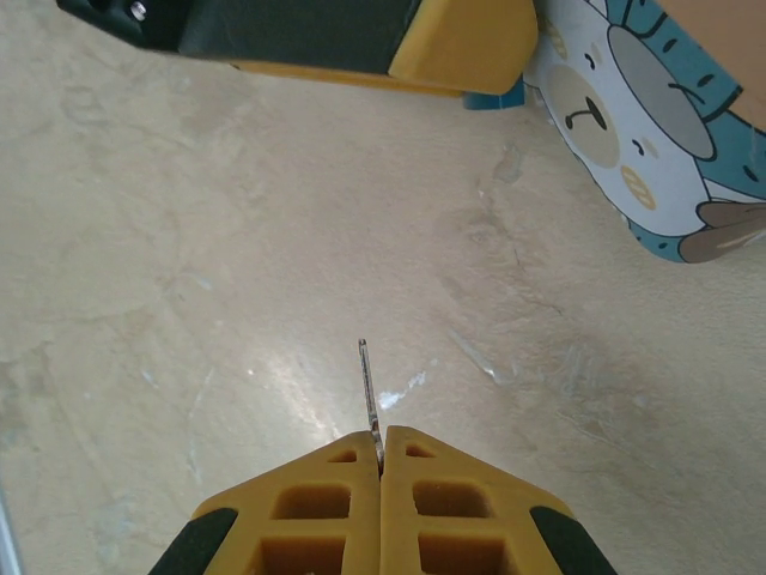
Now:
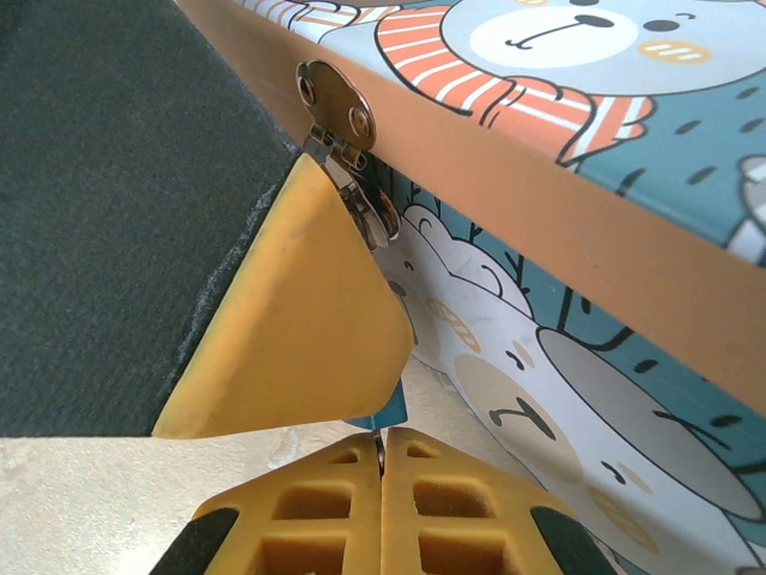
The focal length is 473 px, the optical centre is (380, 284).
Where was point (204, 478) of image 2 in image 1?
[430, 194]
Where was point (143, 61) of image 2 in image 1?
out of view
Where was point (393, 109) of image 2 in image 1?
out of view
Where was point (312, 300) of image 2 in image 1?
out of view
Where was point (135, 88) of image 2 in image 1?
out of view
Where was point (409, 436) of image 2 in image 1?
on the gripper
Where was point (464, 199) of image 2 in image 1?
out of view
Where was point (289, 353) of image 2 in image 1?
out of view
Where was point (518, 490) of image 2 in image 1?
on the gripper
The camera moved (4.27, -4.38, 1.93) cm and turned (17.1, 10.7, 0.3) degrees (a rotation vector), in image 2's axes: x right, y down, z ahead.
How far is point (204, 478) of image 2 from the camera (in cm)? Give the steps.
Same point in image 1: (430, 194)
Lens distortion: small
Corrected for the turn = (430, 194) rotated by (-17.1, -10.7, -0.3) degrees = (341, 337)
Parallax in y = 337 − 478 = -141 px
Pixels from centre = 337 − 284 = 53 px
Depth = (focal length × move down − pixels from centre × move ahead) ÷ parallax = (473 × (-4.38) − 53 × 1.93) ÷ (-141) = (-2071.74 − 102.29) ÷ (-141) = -2174.03 ÷ (-141) = 15.4 cm
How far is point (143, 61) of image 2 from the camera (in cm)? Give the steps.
Same point in image 1: out of view, so can't triangulate
Depth by eye ≈ 5.2 cm
